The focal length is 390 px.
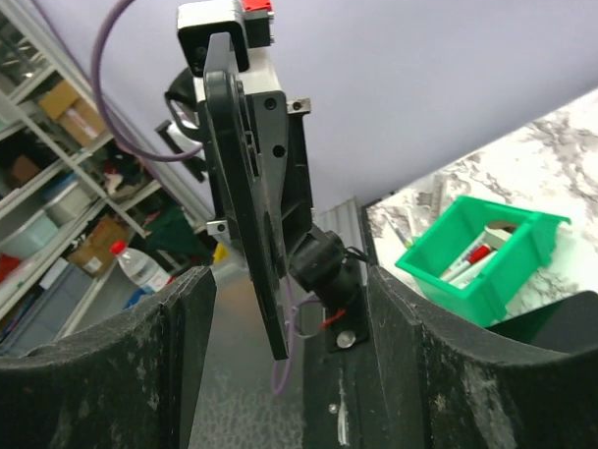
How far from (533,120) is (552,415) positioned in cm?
85.5

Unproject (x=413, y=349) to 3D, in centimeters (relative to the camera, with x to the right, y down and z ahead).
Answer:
(2.6, 2.8, 8.6)

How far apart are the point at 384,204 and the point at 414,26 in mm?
329

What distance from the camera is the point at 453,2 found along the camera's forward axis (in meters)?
0.64

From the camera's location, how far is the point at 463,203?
21.01 inches

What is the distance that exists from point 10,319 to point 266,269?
2.36 m

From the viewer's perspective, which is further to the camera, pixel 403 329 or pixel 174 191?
pixel 174 191

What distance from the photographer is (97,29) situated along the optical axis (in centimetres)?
66.9

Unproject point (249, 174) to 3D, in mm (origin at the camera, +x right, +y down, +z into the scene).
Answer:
(-17, -17, 135)

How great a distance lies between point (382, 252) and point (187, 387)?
58.7 centimetres

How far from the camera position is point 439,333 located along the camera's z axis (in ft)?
0.26

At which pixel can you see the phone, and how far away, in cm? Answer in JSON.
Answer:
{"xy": [250, 211], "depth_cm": 13.5}

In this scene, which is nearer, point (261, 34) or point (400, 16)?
point (261, 34)

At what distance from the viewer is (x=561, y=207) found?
1.700ft

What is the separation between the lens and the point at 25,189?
7.379ft

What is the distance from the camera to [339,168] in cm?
82.4

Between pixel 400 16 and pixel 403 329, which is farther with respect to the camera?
pixel 400 16

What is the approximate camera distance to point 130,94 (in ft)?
2.46
